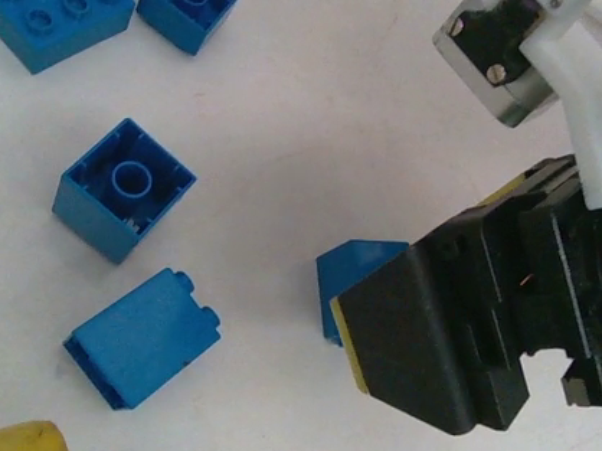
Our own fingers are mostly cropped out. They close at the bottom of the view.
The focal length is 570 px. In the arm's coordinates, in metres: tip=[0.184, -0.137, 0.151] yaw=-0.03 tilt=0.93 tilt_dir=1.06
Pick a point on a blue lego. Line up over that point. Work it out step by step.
Blue lego: pixel (54, 5)
Where the gripper would land: (149, 443)
Gap right in the picture ~ -0.058 m
Gap up in the picture ~ 0.158 m
Picture right, in the arm's axes = (cos(yaw), sin(yaw)) = (cos(-0.03), sin(-0.03)) = (1.000, -0.030)
Picture up, in the arm's axes = (-sin(yaw), cos(yaw)) = (0.030, 1.000)
Move = gap right * picture right + gap up * picture up = -0.058 * (1.000, -0.030) + 0.158 * (0.030, 1.000) = (-0.053, 0.160) m
Goal = tip + move = (0.184, -0.137) + (-0.053, 0.160) = (0.131, 0.023) m
Distance to move = sqrt((-0.053)**2 + 0.160**2) = 0.169 m
Already lined up (within 0.02 m)? 0.169 >= 0.02, so no
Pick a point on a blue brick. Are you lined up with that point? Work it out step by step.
Blue brick: pixel (117, 192)
Where the gripper would land: (149, 443)
Gap right in the picture ~ -0.028 m
Gap up in the picture ~ 0.079 m
Picture right, in the arm's axes = (cos(yaw), sin(yaw)) = (cos(-0.03), sin(-0.03)) = (1.000, -0.030)
Picture up, in the arm's axes = (-sin(yaw), cos(yaw)) = (0.030, 1.000)
Move = gap right * picture right + gap up * picture up = -0.028 * (1.000, -0.030) + 0.079 * (0.030, 1.000) = (-0.026, 0.080) m
Goal = tip + move = (0.184, -0.137) + (-0.026, 0.080) = (0.158, -0.057) m
Distance to move = sqrt((-0.026)**2 + 0.080**2) = 0.084 m
Lined up (within 0.02 m)? 0.084 >= 0.02, so no
